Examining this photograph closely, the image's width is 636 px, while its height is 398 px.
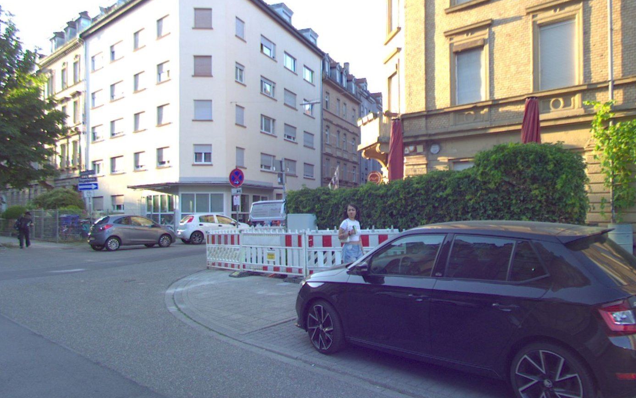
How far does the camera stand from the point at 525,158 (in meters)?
7.76

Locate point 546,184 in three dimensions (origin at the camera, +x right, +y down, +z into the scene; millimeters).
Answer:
(3850, -232, 7569)

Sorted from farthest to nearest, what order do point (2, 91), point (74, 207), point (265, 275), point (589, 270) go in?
point (74, 207) → point (2, 91) → point (265, 275) → point (589, 270)

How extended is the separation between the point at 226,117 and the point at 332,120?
62.4ft

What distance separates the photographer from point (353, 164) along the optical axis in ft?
174

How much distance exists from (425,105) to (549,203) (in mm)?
10190

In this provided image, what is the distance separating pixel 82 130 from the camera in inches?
1585

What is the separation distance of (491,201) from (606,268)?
4867 mm

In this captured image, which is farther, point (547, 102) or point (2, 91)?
point (2, 91)

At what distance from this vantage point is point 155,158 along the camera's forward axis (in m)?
31.7

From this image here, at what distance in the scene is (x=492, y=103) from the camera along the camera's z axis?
15261mm

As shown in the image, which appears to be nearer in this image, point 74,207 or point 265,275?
point 265,275

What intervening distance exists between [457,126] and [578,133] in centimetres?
401

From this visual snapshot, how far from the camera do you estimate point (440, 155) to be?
16.7 meters

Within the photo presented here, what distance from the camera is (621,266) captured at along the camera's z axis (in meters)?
3.28

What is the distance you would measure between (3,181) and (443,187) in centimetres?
2063

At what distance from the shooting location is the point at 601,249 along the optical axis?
350 cm

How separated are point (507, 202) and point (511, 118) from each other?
8.00 m

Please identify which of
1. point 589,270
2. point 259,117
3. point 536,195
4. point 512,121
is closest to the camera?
point 589,270

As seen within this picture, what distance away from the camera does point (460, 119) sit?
639 inches

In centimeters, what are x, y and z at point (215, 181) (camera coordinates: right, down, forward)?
(-651, -110, 2954)

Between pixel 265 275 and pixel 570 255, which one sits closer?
pixel 570 255

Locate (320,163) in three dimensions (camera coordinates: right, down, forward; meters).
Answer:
(0.31, -3.35, 44.10)
